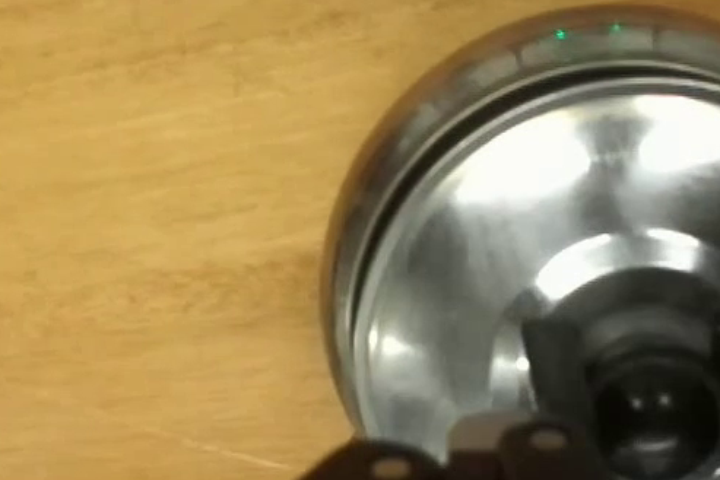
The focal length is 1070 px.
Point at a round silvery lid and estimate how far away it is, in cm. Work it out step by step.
Position in the image: (608, 187)
Edge pixels: (602, 7), (636, 413)
Size in the image = sqrt((636 - 602)^2 + (413 - 7)^2) = 407 px
Physical size ≈ 6.7 cm
Distance = focal length * physical size / size in the image = 1070 * 6.7 / 407 = 17.6 cm
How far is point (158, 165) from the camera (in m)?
0.259
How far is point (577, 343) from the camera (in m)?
0.157
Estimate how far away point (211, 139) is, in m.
0.256
